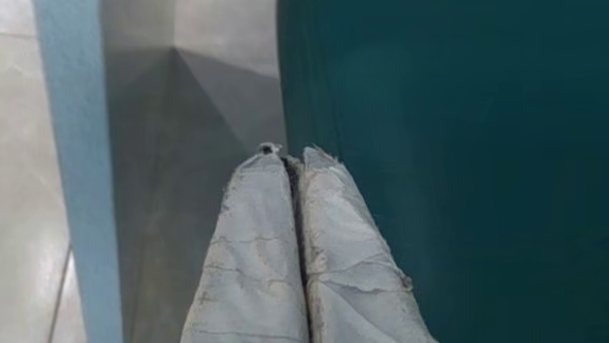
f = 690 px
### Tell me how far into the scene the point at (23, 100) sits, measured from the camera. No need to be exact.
Approx. 107 cm.

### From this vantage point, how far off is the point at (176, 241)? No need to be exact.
Approx. 96 cm.

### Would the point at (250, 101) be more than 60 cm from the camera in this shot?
Yes.

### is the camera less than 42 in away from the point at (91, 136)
Yes.

